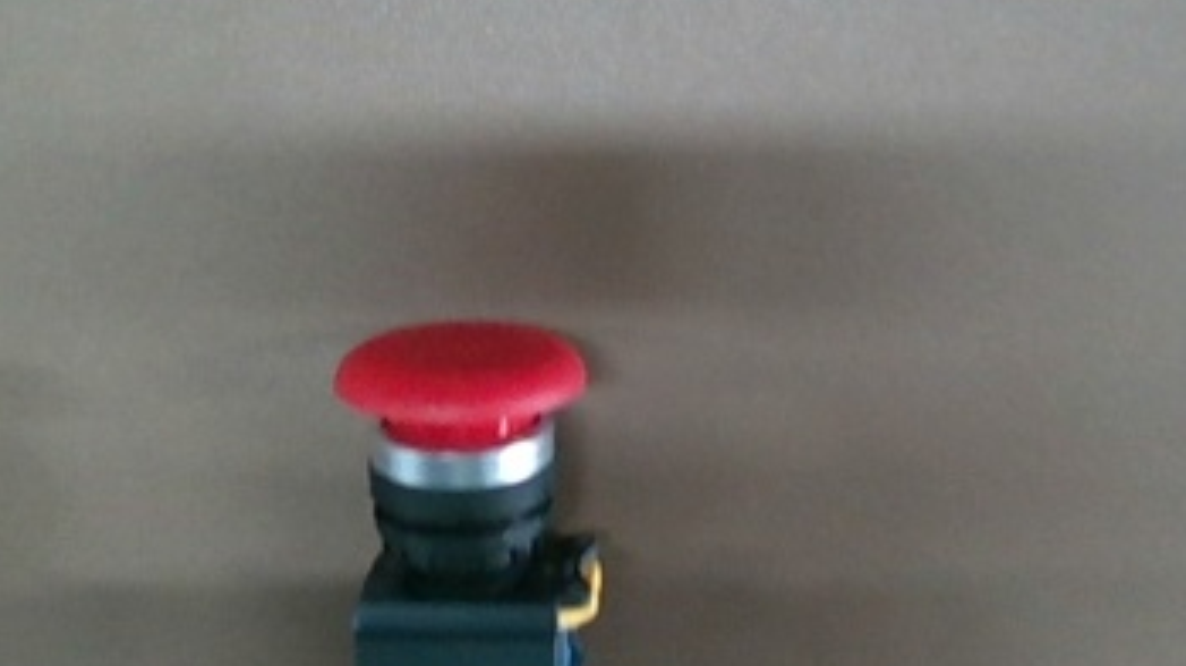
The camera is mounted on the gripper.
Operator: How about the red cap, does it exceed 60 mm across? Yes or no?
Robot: No
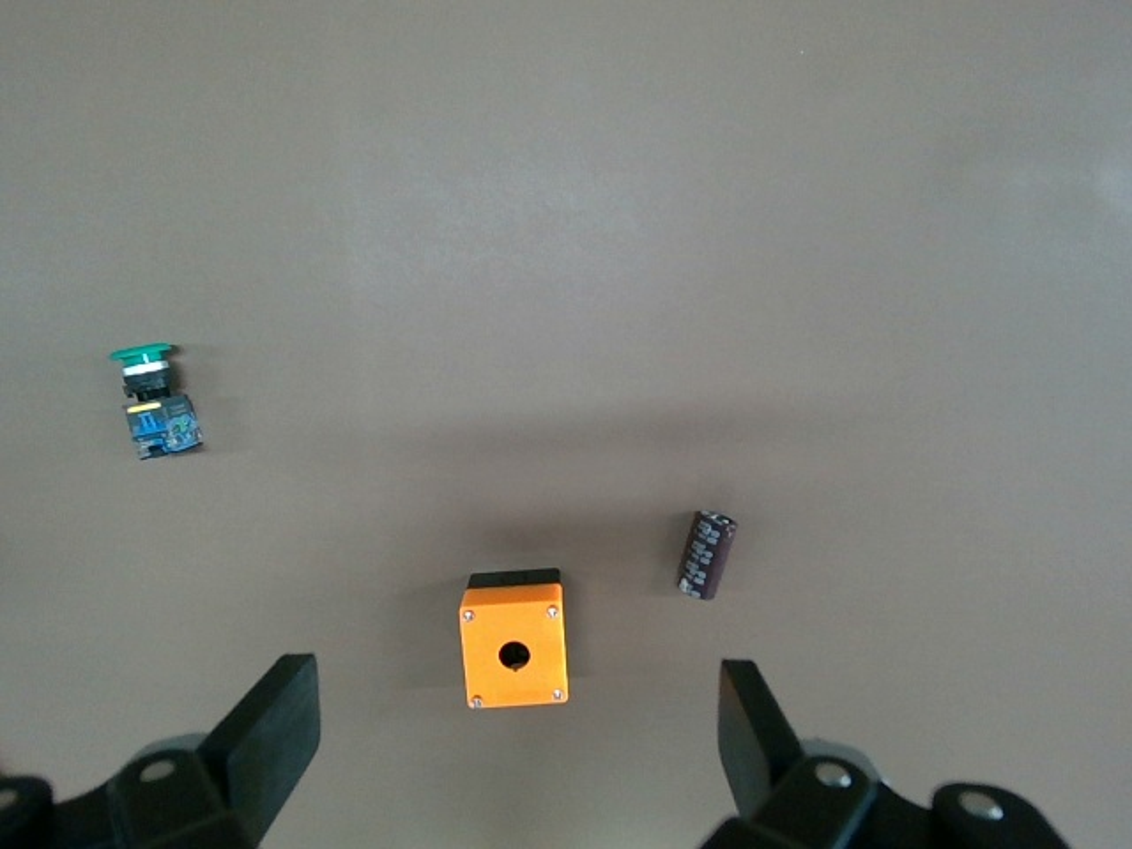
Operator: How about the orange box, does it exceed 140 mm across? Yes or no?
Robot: No
